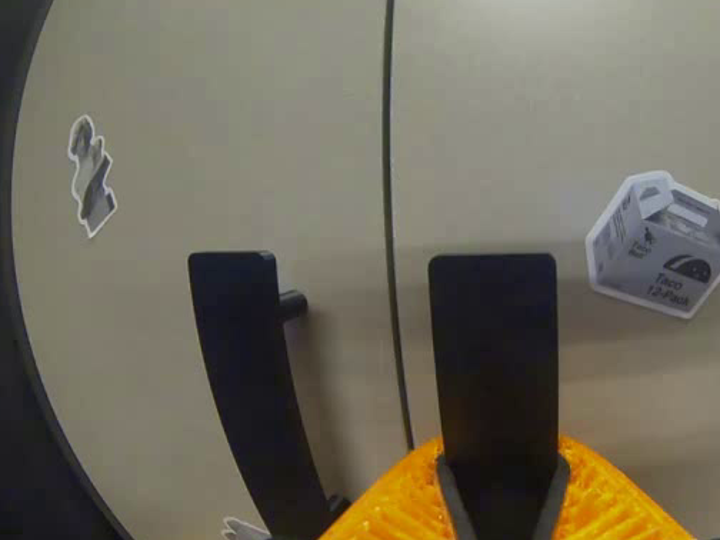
The spot at (179, 379) appears at a camera distance of 18.6 centimetres.
Along the camera's viewing axis, the spot at (686, 457) is 11.9 centimetres out.
Straight-line distance, the spot at (179, 379) to the spot at (686, 457): 20.1 centimetres.
